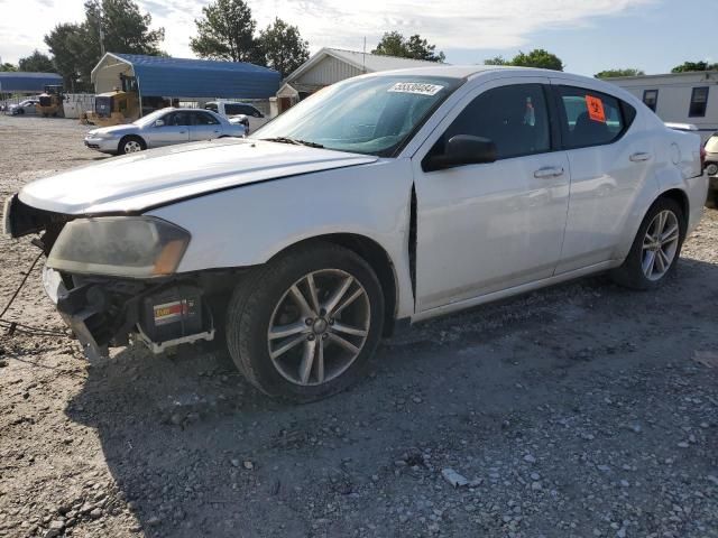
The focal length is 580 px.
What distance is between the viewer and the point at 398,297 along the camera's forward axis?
10.5 feet

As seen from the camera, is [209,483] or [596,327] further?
[596,327]

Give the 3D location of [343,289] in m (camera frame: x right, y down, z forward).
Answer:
(-0.08, 0.11, 2.96)

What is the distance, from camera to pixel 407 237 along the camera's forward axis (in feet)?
10.2

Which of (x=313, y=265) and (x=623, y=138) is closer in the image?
(x=313, y=265)

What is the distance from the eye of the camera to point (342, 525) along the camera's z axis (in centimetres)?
219

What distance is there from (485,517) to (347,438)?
751 mm

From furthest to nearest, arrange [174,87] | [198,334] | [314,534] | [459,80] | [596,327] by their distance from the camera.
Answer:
[174,87]
[596,327]
[459,80]
[198,334]
[314,534]

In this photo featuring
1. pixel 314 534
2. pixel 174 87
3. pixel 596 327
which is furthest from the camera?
pixel 174 87

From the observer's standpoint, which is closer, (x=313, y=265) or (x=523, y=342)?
(x=313, y=265)

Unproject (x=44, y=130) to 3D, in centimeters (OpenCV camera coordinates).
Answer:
(-1684, -742, 3088)

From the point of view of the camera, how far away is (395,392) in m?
3.15

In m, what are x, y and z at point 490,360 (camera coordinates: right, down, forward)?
(0.81, 0.56, 3.56)

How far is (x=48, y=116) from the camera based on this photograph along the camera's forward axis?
5116 centimetres

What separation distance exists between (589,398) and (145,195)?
2.49 meters

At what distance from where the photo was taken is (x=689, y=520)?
2225mm

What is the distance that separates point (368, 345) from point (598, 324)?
6.46ft

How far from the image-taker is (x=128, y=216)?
7.96 ft

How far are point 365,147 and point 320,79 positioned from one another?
108 feet

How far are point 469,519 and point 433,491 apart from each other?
20 centimetres

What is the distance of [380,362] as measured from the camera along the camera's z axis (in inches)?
138

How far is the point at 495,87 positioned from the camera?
3564mm

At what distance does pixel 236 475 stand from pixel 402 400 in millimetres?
994
